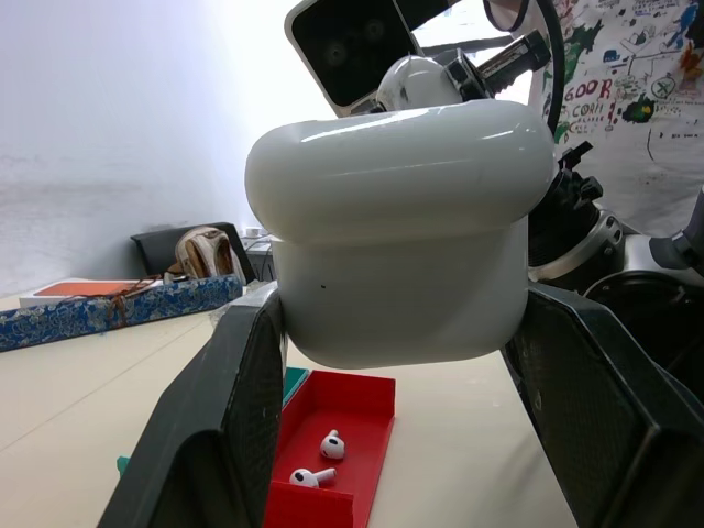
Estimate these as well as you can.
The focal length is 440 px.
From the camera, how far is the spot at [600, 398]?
0.064 m.
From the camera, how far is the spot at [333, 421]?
0.360 m.
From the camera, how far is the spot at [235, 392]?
0.062 m.
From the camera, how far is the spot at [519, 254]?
0.083 m.
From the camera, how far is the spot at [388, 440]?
0.342 m.
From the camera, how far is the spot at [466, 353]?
0.086 m.
